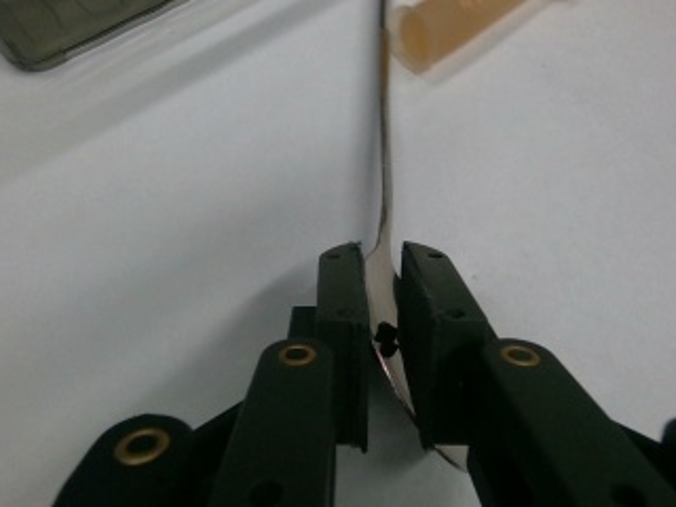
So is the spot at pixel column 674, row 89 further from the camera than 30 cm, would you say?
No
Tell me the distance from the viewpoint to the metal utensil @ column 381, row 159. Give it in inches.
About 5.5 in.
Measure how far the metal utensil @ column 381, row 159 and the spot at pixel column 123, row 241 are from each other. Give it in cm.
They're about 7.7 cm apart.
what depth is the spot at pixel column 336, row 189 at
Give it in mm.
The camera is 135 mm from the spot at pixel column 336, row 189.
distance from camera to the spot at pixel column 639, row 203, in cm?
I'd say 13.9 cm.
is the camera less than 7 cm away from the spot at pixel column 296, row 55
No
